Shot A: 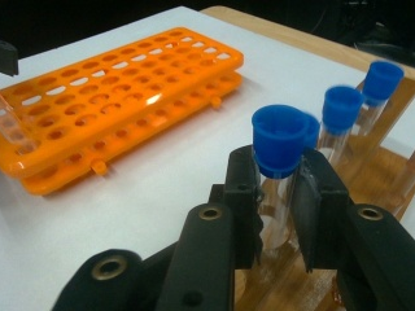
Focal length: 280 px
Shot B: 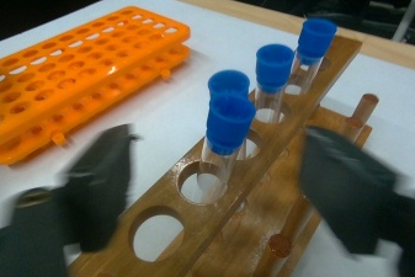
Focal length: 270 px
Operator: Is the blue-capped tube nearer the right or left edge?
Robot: Right
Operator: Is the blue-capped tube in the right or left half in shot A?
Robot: Right
